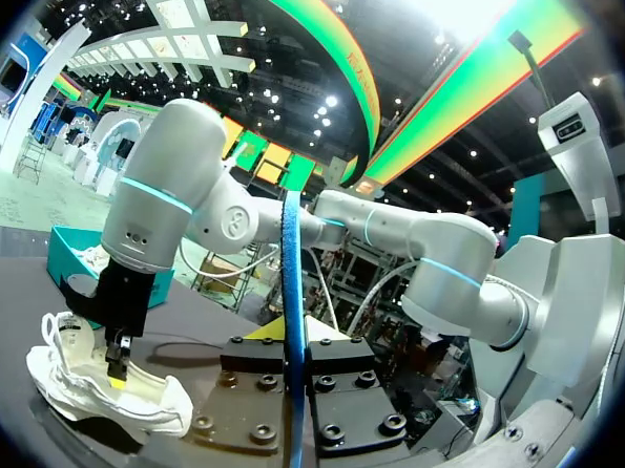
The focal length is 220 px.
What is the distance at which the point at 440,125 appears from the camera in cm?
353.5

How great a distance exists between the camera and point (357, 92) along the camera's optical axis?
11.970ft

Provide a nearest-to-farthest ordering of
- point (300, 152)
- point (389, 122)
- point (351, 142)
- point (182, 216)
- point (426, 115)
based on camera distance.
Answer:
point (182, 216), point (426, 115), point (389, 122), point (351, 142), point (300, 152)

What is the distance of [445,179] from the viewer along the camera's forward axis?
5740mm

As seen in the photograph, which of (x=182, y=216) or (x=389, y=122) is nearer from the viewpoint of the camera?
(x=182, y=216)

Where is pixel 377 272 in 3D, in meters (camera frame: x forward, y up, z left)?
(2.235, -0.399, -0.680)

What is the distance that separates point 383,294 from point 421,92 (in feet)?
14.409

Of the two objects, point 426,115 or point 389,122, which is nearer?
point 426,115

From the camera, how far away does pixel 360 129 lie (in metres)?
4.535

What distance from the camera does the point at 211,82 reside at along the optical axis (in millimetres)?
5308

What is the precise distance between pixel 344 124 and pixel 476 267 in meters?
6.298

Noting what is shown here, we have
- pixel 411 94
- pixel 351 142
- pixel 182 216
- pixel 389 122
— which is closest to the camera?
pixel 182 216

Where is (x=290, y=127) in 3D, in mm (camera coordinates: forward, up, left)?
(6776, 3541, 714)

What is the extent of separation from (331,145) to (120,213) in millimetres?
7392

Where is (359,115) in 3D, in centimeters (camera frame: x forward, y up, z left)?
(415.6, 249.1, -101.0)

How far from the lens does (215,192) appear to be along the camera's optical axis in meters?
0.251

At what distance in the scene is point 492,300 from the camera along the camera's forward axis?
10.54 inches

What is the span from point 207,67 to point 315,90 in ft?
11.084

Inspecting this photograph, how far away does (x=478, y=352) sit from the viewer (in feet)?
1.162

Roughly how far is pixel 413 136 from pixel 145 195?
5.221 metres

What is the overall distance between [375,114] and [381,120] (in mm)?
912

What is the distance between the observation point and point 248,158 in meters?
6.739
